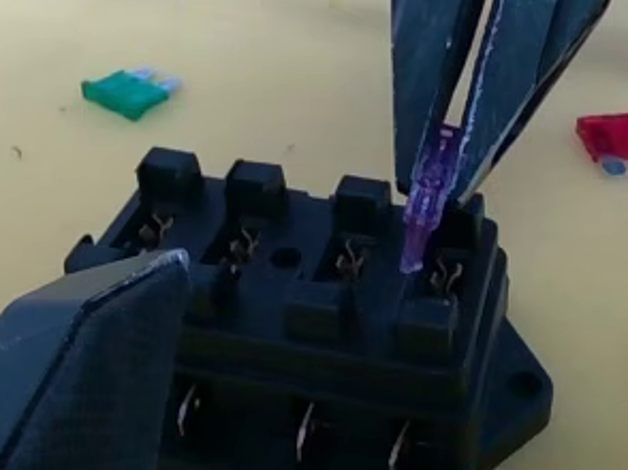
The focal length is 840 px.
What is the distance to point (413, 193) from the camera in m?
0.12

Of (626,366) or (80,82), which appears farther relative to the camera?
(80,82)

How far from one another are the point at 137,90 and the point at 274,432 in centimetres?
12.2

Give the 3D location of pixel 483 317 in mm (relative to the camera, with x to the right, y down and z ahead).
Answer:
(27, 13, 131)

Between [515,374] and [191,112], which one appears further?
[191,112]

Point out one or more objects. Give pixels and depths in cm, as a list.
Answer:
- red fuse (624, 135): 20.0 cm
- fuse box (310, 342): 12.4 cm
- greyish-purple fuse (432, 204): 12.2 cm
- green fuse (122, 92): 22.6 cm

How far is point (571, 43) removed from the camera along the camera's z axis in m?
0.11

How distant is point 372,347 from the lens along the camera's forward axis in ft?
0.40

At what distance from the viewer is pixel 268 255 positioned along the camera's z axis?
0.14m

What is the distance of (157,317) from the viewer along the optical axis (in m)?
0.09

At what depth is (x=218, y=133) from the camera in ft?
0.71

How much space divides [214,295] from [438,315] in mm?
35

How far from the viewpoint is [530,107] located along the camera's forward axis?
4.42 inches

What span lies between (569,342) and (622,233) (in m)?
0.04

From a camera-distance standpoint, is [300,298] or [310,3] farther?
[310,3]

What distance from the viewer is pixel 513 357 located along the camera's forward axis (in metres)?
0.14

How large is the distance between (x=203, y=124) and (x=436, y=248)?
103mm

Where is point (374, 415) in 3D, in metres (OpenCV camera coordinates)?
(0.009, 0.027, 0.125)
